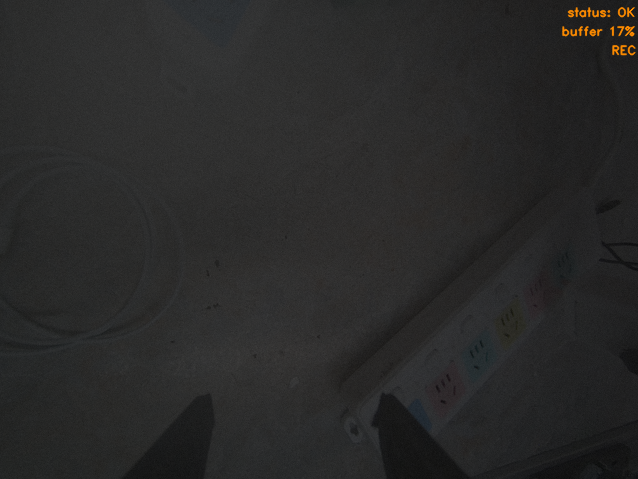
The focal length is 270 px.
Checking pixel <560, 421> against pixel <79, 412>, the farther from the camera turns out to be pixel <560, 421>.
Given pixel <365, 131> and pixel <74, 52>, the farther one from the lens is pixel <365, 131>.
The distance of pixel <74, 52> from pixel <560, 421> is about 57cm.
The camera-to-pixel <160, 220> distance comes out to 15cm.
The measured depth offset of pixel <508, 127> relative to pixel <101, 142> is 13cm.
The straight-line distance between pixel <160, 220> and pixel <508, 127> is 30cm.
